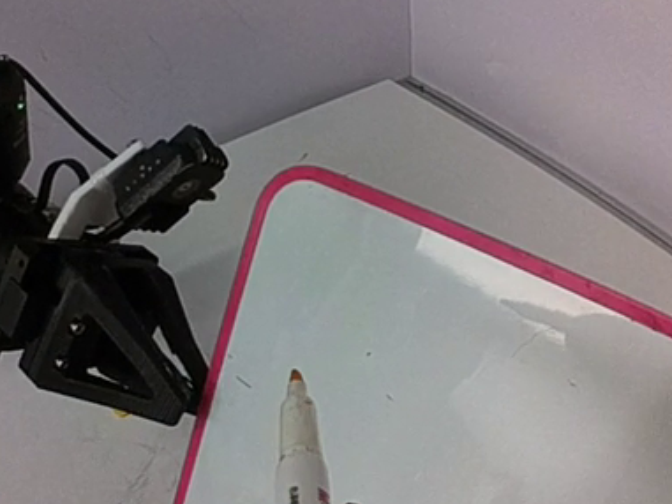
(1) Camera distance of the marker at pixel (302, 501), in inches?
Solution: 3.9 inches
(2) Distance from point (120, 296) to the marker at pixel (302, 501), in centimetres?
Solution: 19.8 centimetres
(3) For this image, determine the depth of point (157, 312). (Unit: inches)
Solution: 11.7 inches
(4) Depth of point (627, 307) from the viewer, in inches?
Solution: 7.0 inches
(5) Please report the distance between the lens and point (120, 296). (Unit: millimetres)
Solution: 271 millimetres
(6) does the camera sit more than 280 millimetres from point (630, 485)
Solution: No
